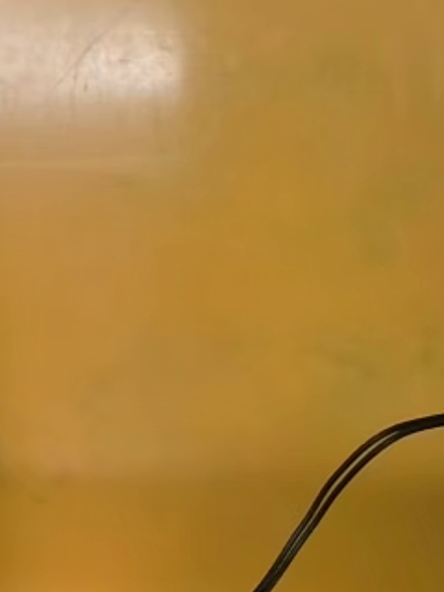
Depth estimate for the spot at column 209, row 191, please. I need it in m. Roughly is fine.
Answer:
The estimated depth of the spot at column 209, row 191 from the camera is 0.17 m.
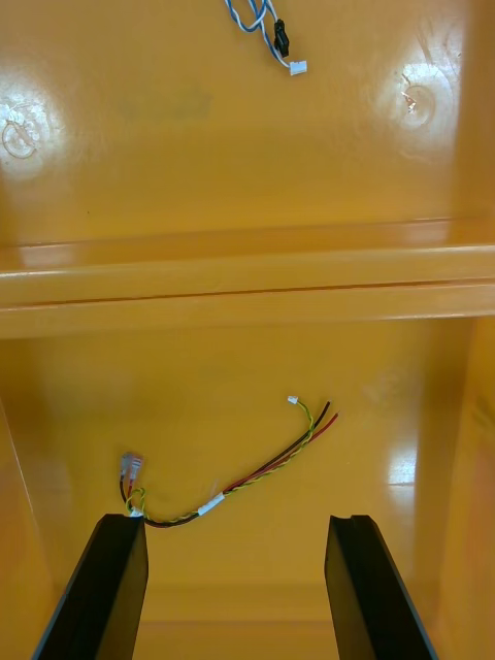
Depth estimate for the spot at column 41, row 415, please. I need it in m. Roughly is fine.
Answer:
The estimated depth of the spot at column 41, row 415 from the camera is 0.27 m.
